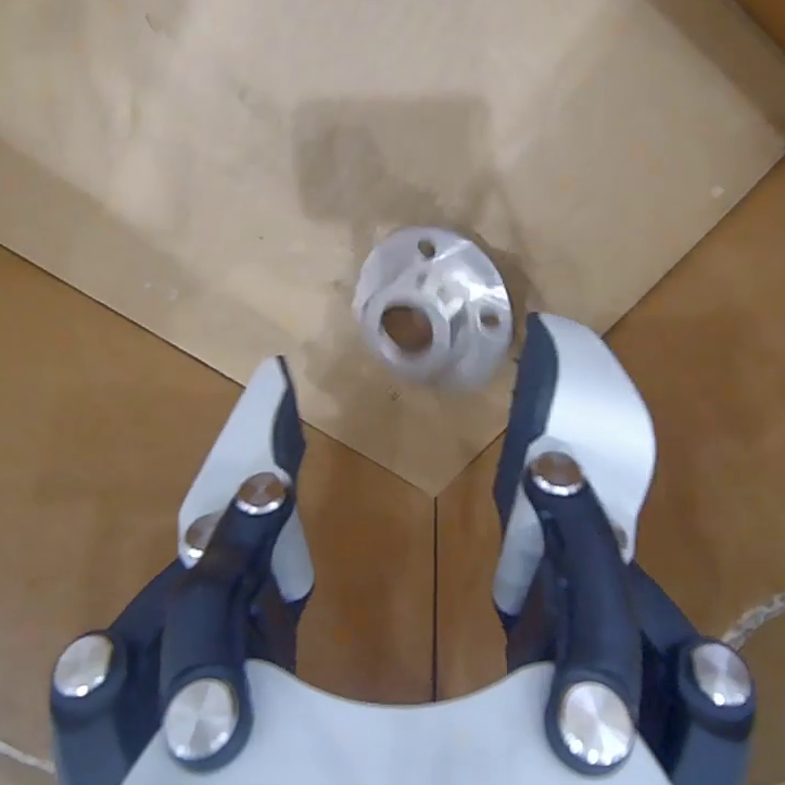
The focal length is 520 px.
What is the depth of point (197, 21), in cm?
16.5
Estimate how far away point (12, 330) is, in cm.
18.3
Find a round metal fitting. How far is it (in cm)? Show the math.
Position in the image: (430, 305)
Edge pixels: (356, 289), (512, 324)
Span in pixels = √((512 − 356)² + (324 − 289)²) = 160 px
True span ≈ 5.9 cm
Distance from the camera = focal length × true span / span in pixels = 520 × 5.9 / 160 = 19.2 cm
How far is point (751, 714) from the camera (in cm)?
6.0
